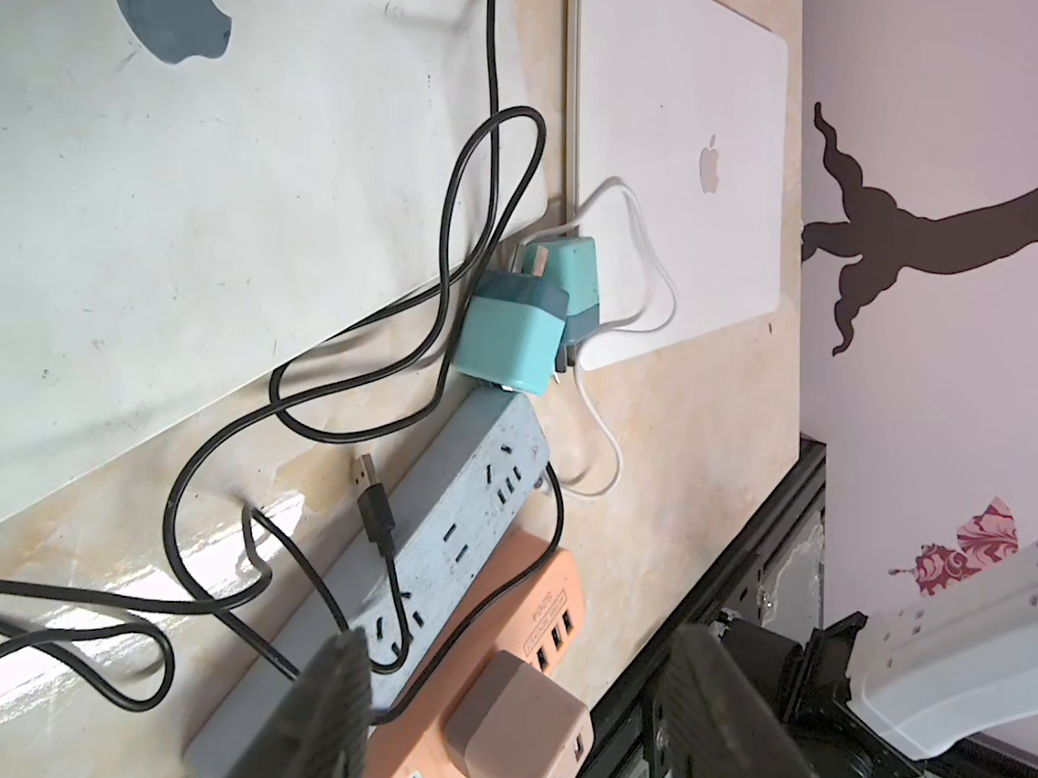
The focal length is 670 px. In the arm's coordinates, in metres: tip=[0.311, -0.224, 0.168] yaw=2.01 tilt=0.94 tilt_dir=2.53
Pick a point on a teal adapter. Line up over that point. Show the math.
Teal adapter: at (519, 306)
Going straight down, the gripper lands at: (105, 467)
Offset right in the image ≈ 0.148 m
Offset up in the image ≈ 0.037 m
Image right, in the arm's axes = (cos(yaw), sin(yaw)) = (cos(2.01), sin(2.01)) = (-0.425, 0.905)
Image up, in the arm's axes = (-sin(yaw), cos(yaw)) = (-0.905, -0.425)
Move = offset right * image right + offset up * image up = 0.148 * (-0.425, 0.905) + 0.037 * (-0.905, -0.425) = (-0.096, 0.118) m
New position = tip + move = (0.311, -0.224) + (-0.096, 0.118) = (0.215, -0.106) m
Length of the move = sqrt((-0.096)^2 + 0.118^2) = 0.152 m
Lined up already (within 0.02 m)? 0.152 >= 0.02, so no
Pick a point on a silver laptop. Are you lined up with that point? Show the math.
Silver laptop: at (679, 73)
Going straight down, the gripper lands at: (105, 467)
Offset right in the image ≈ 0.327 m
Offset up in the image ≈ 0.164 m
Image right, in the arm's axes = (cos(yaw), sin(yaw)) = (cos(2.01), sin(2.01)) = (-0.425, 0.905)
Image up, in the arm's axes = (-sin(yaw), cos(yaw)) = (-0.905, -0.425)
Move = offset right * image right + offset up * image up = 0.327 * (-0.425, 0.905) + 0.164 * (-0.905, -0.425) = (-0.287, 0.226) m
New position = tip + move = (0.311, -0.224) + (-0.287, 0.226) = (0.024, 0.002) m
Length of the move = sqrt((-0.287)^2 + 0.226^2) = 0.365 m
Lined up (within 0.02 m)? 0.365 >= 0.02, so no
